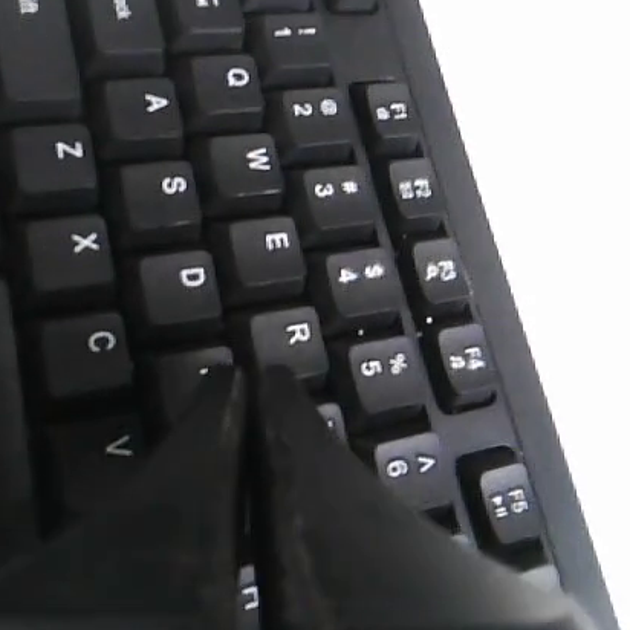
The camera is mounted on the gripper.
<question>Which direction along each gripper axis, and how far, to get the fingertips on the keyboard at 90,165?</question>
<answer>3.0 cm left, 3.7 cm up, 4.3 cm forward</answer>
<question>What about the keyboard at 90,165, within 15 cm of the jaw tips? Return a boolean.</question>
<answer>true</answer>
